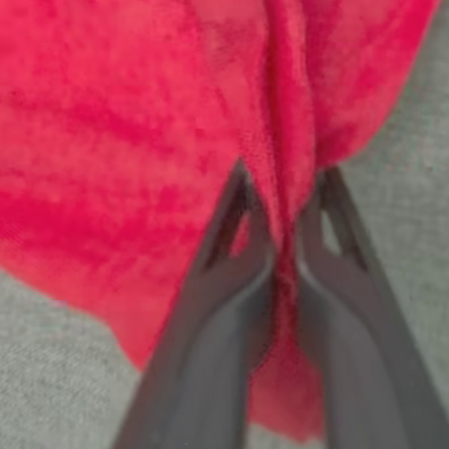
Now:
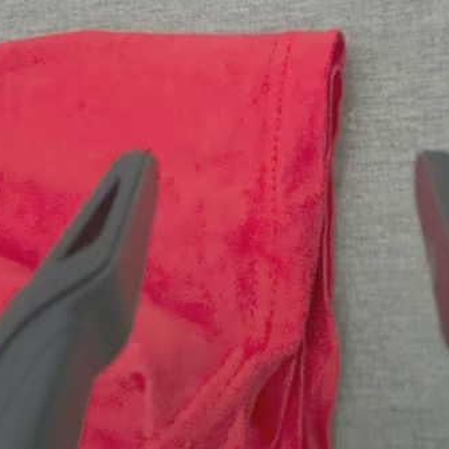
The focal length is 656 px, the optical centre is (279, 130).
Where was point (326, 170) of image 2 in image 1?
[432, 5]
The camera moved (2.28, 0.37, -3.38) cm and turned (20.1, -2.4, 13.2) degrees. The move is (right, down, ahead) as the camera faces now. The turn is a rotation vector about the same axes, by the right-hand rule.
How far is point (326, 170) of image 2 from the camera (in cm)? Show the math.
Same point in image 1: (432, 5)
Lens distortion: small
Without the rotation = (432, 5) rotated by (-20.1, 2.4, -13.2) degrees = (453, 200)
Disparity in x = 453 - 326 = 127 px
Pixels from centre = 453 - 279 = 174 px
Depth = (focal length * move right - pixels from centre * move ahead) / disparity = (656 * 2.28 - 174 * (-3.38)) / 127 = (1495.68 - (-588.12)) / 127 = 2083.8 / 127 = 16.4 cm
